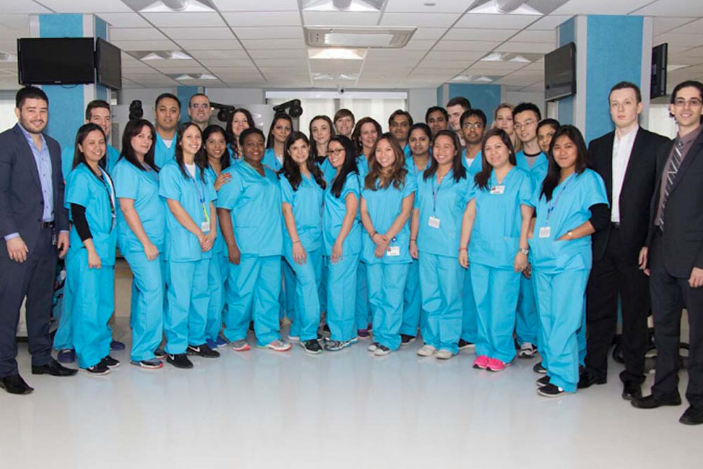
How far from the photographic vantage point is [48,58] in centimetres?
515

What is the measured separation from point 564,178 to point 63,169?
332 centimetres

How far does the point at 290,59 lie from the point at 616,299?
574 centimetres

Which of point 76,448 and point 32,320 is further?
point 32,320

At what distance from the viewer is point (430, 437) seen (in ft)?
9.12

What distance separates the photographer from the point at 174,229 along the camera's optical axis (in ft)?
12.1

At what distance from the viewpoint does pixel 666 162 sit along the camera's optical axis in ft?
10.00

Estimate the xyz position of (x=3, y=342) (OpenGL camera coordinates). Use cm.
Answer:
(-194, -61, -331)

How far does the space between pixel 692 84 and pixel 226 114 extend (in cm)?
443

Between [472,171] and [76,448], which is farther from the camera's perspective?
[472,171]

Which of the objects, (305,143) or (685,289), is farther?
(305,143)

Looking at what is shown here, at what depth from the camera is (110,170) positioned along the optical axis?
4176 millimetres

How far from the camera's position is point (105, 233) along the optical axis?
144 inches

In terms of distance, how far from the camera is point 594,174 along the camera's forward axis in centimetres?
322

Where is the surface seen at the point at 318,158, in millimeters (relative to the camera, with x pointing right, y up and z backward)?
(-249, 578, -4500)

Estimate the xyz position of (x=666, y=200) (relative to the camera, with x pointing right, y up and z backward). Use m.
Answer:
(1.59, 0.17, -2.98)

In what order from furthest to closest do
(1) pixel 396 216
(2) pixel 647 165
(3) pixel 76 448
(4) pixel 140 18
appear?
1. (4) pixel 140 18
2. (1) pixel 396 216
3. (2) pixel 647 165
4. (3) pixel 76 448

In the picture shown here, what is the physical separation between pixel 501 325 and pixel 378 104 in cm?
867

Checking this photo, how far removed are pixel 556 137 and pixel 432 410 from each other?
1.65 m

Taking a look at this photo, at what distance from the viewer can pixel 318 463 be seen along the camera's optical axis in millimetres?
2525

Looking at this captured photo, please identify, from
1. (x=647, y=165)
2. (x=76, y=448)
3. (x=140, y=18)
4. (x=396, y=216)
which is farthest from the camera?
(x=140, y=18)

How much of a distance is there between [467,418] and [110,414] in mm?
1836

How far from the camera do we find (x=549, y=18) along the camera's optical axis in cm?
546
